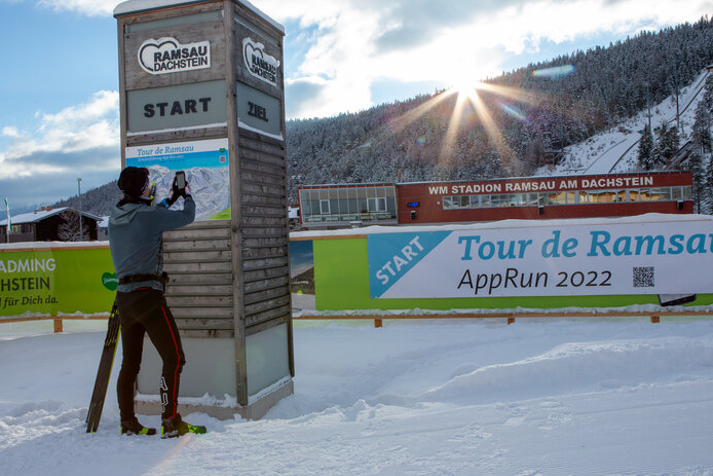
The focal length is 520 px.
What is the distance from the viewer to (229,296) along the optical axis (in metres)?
4.96

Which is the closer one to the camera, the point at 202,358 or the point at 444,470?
the point at 444,470

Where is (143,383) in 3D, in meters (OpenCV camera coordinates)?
(-2.14, 1.47, 5.17)

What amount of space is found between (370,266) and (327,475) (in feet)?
22.0

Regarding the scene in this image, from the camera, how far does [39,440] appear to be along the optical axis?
3875 millimetres

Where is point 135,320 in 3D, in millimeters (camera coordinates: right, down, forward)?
(-1701, 631, 3950)

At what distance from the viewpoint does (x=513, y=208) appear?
4900cm

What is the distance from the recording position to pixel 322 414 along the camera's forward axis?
15.3 feet

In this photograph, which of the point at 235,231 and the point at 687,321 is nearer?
the point at 235,231

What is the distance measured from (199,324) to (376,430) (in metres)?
2.14

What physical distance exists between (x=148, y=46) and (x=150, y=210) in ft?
6.97

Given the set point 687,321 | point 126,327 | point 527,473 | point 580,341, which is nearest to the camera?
point 527,473

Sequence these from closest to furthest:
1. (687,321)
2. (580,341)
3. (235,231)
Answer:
(235,231)
(580,341)
(687,321)

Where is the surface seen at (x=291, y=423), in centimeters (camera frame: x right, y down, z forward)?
(-54, 152, 426)

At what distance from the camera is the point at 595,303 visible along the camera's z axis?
9.10 metres

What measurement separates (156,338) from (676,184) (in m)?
53.4

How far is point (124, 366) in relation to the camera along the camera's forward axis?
4.13 metres

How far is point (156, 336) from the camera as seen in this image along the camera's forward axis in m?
4.02

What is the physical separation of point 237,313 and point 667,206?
52.4 metres

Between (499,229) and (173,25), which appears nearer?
(173,25)

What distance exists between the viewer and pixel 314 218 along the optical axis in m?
52.2

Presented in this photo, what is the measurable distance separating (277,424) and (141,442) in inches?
40.8

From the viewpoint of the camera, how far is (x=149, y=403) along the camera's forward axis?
513 cm
